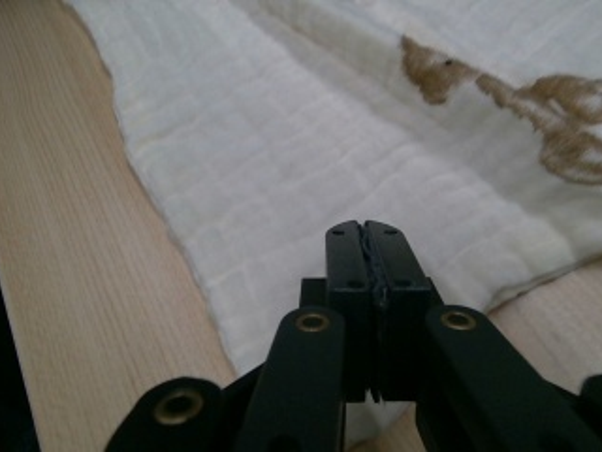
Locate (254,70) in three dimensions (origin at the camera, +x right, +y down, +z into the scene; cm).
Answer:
(-1.9, -6.3, 16.8)

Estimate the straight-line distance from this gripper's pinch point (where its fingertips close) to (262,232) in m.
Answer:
0.04

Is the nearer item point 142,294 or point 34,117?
point 142,294

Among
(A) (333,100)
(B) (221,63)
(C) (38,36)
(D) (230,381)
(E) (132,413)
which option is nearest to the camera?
(E) (132,413)

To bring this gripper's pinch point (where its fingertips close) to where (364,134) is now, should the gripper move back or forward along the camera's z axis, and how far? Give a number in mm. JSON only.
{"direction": "forward", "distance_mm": 31}

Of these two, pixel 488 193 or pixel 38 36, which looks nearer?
pixel 488 193

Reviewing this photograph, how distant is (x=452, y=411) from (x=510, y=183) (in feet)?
0.28

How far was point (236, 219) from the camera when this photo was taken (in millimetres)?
138

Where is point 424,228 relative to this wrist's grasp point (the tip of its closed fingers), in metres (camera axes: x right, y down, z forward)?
(0.022, -0.008, 0.011)

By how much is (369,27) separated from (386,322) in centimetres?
13.5

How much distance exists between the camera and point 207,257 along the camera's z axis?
5.25 inches

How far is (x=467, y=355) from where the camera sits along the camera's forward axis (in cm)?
6.0

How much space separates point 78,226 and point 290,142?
0.08m

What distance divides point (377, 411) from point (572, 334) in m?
0.06

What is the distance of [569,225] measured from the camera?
11.4 centimetres

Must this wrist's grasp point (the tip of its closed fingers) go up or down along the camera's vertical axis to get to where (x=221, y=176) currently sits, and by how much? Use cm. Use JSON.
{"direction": "up", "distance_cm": 2.6}

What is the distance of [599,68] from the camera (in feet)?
0.45

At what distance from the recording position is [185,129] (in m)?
0.16

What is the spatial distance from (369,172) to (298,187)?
0.02m

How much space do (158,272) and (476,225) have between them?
101 mm

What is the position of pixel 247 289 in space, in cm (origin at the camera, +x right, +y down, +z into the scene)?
(-1.6, 1.9, 12.5)

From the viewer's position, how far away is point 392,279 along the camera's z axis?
3.00 inches

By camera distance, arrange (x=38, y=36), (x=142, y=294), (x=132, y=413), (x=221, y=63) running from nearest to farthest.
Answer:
(x=132, y=413) < (x=142, y=294) < (x=221, y=63) < (x=38, y=36)

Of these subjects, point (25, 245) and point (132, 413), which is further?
point (25, 245)

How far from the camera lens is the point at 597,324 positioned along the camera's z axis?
10.2cm

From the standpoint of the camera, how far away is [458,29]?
0.514 ft

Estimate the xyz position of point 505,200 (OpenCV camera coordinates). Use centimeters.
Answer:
(6.3, -0.8, 12.3)
